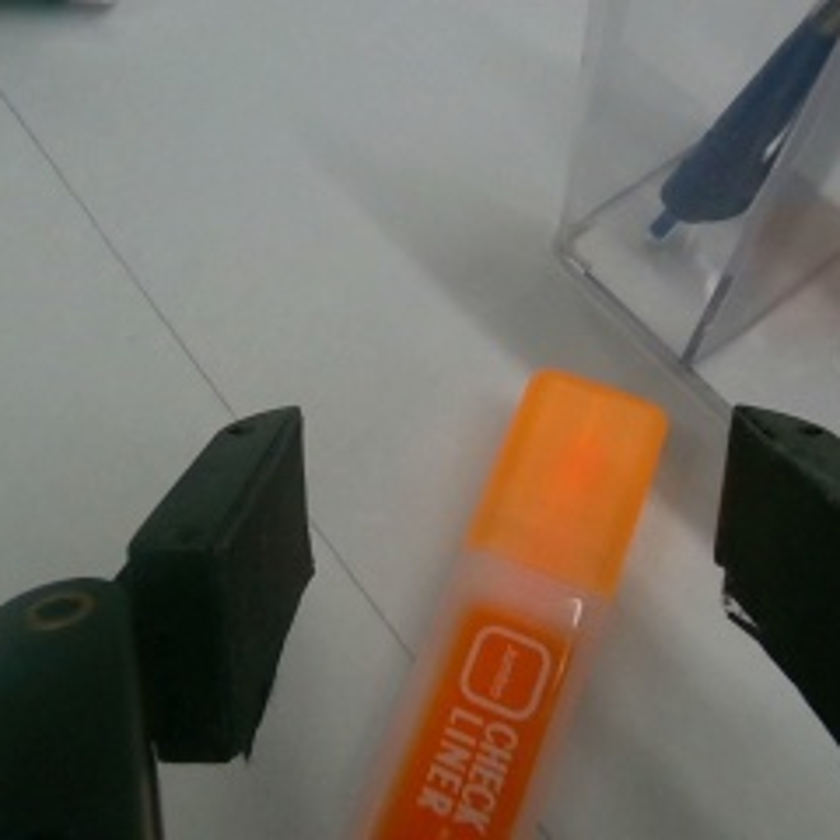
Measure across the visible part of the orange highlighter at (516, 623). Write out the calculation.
Real span: about 2.3 cm
Endpoints: (449, 599), (590, 650)
Span in the image = sqrt((590 - 449)^2 + (650 - 599)^2) = 150 px
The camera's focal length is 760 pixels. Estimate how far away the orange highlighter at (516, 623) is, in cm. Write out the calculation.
Distance from the camera = focal length * real span / span in the image = 760 * 2.3 / 150 = 11.7 cm
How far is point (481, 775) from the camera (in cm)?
11.0
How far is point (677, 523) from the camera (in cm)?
14.2
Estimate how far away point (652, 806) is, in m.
0.123
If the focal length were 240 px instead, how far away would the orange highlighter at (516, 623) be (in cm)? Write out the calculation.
Distance from the camera = focal length * real span / span in the image = 240 * 2.3 / 150 = 3.7 cm
